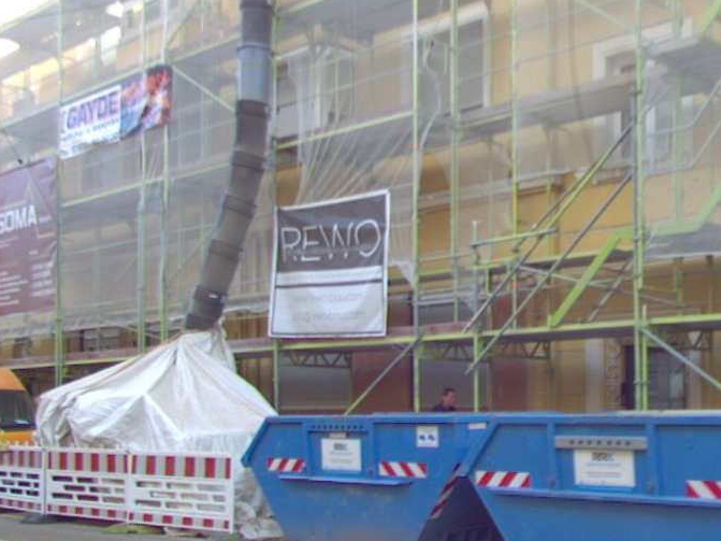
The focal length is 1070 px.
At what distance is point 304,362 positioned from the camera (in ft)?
63.4

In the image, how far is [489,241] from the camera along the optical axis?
44.4 ft

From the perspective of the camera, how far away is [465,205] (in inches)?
643

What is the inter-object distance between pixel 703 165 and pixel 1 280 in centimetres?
1587

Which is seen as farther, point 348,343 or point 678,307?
point 348,343

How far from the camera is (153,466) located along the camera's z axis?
46.7 feet

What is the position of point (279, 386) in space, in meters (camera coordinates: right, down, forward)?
(-1.42, 2.06, 19.78)

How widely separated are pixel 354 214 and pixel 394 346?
6.41 feet

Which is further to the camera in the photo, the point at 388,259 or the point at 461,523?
the point at 388,259

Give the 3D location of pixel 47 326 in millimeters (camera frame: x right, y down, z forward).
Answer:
(-6860, 1278, 25044)

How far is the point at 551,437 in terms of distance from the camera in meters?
9.74

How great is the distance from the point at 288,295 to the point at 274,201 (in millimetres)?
2548

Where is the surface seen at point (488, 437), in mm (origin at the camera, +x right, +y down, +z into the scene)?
(1318, 1661, 10886)

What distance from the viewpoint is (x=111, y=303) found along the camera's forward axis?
2420 cm

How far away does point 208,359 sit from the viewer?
52.9ft

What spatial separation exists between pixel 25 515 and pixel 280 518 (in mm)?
5098

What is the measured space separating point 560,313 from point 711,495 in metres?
4.47

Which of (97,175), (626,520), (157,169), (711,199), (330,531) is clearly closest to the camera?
(626,520)

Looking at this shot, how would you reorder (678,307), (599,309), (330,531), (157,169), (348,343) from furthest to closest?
(157,169), (348,343), (599,309), (678,307), (330,531)

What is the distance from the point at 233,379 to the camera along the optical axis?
16018mm

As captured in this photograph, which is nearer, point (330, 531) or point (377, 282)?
point (330, 531)

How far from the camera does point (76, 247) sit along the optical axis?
25565 millimetres

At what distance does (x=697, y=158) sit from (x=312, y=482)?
18.3 feet
